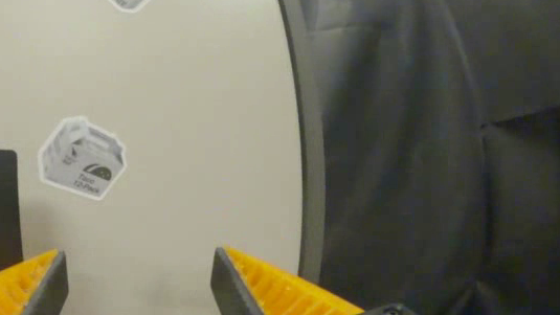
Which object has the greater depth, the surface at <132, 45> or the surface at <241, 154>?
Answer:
The surface at <241, 154>
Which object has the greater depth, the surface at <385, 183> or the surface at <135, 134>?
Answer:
The surface at <385, 183>
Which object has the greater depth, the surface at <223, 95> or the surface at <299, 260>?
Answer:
The surface at <299, 260>
